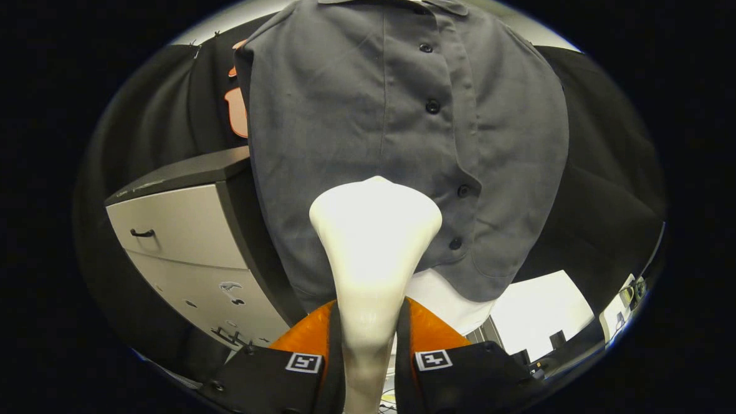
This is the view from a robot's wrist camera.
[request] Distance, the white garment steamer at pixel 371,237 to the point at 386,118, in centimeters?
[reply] Roughly 13.9 centimeters.
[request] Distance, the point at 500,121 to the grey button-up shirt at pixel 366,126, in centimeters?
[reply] Roughly 16.4 centimeters.
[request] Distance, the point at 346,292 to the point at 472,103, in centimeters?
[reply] Roughly 24.7 centimeters.
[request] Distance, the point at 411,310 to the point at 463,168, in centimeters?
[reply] Roughly 17.3 centimeters.
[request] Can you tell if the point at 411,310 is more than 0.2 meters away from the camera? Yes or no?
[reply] no
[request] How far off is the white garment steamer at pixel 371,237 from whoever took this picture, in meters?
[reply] Maybe 0.135 meters.
